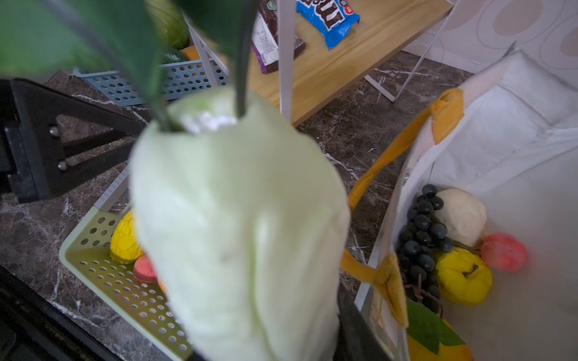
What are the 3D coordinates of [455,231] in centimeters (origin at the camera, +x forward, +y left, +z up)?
(26.8, -22.1, -6.5)

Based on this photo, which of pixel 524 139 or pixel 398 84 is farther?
pixel 398 84

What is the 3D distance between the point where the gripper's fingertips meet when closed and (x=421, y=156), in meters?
0.158

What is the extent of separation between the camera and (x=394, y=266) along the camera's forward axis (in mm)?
125

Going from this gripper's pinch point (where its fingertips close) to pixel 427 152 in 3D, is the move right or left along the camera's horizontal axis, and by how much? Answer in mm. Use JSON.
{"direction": "right", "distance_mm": 127}

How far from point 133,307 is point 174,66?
340 millimetres

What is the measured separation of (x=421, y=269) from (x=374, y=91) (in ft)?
1.087

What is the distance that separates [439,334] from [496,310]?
9.6 centimetres

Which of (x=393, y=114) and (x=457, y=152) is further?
(x=393, y=114)

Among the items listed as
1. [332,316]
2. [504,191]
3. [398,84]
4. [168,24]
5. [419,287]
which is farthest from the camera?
[398,84]

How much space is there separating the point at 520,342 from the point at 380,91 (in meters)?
0.396

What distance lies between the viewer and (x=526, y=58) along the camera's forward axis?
169mm

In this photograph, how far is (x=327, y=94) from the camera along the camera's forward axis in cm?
21.8

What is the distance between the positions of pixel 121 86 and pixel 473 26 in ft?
2.222

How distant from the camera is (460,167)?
0.884ft

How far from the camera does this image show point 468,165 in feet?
0.846

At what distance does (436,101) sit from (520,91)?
8.7 centimetres

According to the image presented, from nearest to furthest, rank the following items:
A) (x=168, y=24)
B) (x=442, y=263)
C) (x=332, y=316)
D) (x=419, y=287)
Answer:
1. (x=332, y=316)
2. (x=419, y=287)
3. (x=442, y=263)
4. (x=168, y=24)

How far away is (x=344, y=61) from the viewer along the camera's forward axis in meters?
0.234

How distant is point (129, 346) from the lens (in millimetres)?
278

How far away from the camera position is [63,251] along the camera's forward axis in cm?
24.2

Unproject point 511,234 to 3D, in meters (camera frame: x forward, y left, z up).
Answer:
(0.256, -0.282, -0.066)

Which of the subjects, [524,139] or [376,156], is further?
[376,156]

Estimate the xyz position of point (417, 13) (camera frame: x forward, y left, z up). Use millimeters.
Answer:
(261, -167, 200)

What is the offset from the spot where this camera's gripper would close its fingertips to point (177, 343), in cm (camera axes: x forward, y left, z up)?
(13.0, 12.2, -12.0)

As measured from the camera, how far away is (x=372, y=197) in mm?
345

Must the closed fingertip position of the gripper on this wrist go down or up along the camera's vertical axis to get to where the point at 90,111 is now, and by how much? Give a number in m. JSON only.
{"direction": "up", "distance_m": 0.094}
